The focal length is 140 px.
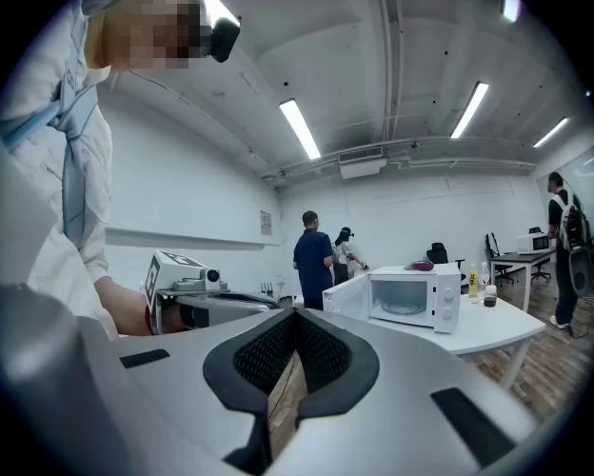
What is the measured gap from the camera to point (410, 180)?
2710 millimetres

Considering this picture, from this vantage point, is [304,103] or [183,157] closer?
[183,157]

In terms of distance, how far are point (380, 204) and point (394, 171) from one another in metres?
0.90

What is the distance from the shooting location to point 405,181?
275.6 centimetres

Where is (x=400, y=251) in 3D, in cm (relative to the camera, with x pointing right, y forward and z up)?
(227.8, 278.0, -30.9)

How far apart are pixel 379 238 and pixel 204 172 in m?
3.59

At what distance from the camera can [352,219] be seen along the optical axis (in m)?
3.22

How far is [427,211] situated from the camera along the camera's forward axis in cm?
254.8

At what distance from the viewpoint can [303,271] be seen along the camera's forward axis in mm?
1430

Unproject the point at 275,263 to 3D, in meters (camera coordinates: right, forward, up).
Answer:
(-0.537, 3.557, -0.635)

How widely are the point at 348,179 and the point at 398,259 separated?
219.4cm

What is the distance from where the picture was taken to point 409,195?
8.938ft

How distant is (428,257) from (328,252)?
2.66 metres

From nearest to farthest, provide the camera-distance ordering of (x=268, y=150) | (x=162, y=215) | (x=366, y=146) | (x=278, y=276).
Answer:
1. (x=162, y=215)
2. (x=366, y=146)
3. (x=268, y=150)
4. (x=278, y=276)

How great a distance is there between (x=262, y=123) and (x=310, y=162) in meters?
1.37

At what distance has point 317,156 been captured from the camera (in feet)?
7.57

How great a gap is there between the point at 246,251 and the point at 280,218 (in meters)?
1.55

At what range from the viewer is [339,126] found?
88.09 inches

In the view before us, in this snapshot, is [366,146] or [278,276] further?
[278,276]

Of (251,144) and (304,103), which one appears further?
(251,144)

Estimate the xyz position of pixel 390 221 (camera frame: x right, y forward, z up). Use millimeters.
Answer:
(2102, 2889, 370)

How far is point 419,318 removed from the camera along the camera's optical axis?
1.648ft

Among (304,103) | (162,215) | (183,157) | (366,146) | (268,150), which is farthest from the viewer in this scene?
(268,150)
